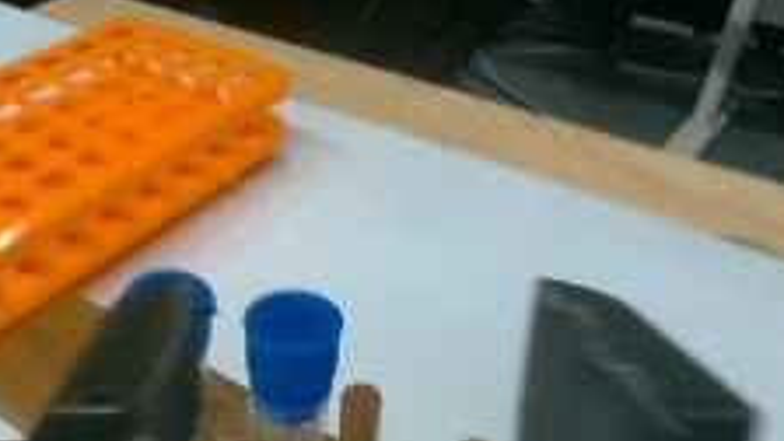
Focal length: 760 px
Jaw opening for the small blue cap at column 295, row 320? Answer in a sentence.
The span of the small blue cap at column 295, row 320 from edge to edge is 14 mm.
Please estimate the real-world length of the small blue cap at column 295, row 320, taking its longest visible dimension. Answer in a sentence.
The actual length of the small blue cap at column 295, row 320 is close to 22 mm.
